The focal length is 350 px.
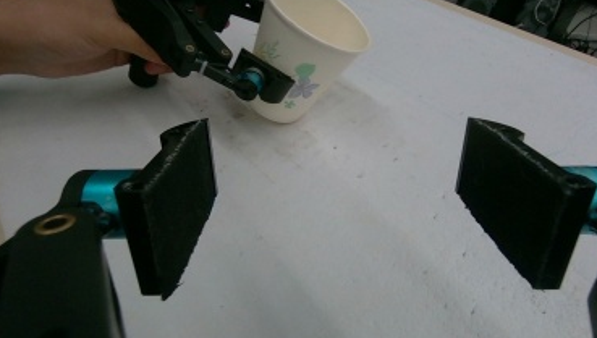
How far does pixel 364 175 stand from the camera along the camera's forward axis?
240 mm

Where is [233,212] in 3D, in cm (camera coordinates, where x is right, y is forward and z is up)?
(-3.9, 21.6, -2.6)

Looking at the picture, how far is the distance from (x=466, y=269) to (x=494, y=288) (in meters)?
0.02

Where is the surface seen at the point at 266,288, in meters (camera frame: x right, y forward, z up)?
(-0.016, 0.183, -0.062)

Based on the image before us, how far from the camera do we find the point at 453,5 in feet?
1.50

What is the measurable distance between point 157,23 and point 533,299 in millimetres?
259

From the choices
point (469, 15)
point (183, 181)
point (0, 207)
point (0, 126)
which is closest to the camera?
point (183, 181)

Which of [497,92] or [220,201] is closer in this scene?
[220,201]

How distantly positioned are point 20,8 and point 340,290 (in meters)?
0.26

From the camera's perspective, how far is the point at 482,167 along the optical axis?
0.10 metres

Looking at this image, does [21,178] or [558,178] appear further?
[21,178]

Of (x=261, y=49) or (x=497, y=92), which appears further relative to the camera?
(x=497, y=92)

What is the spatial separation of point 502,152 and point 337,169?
15.7 cm

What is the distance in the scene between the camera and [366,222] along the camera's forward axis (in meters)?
0.21

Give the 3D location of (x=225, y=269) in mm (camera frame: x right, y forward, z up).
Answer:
(-39, 190, -54)

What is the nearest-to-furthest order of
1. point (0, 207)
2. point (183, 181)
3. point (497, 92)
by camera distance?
point (183, 181)
point (0, 207)
point (497, 92)

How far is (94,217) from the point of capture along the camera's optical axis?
0.227 ft

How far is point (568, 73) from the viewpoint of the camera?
34.2 cm

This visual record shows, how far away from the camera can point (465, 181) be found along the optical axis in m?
0.11

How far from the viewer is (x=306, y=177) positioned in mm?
238

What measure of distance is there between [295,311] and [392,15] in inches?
15.09

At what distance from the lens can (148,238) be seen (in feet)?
0.23
